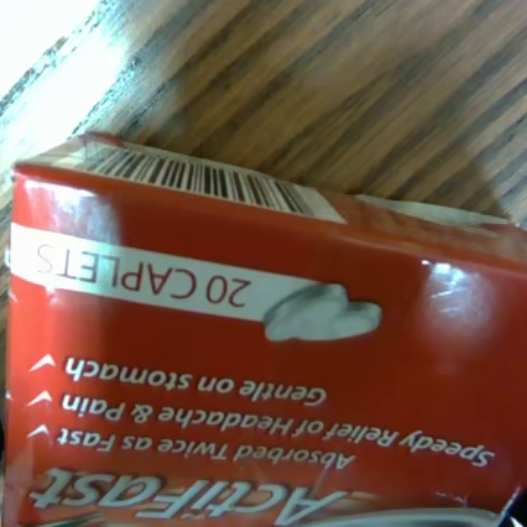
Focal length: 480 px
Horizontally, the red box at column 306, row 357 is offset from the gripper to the right.
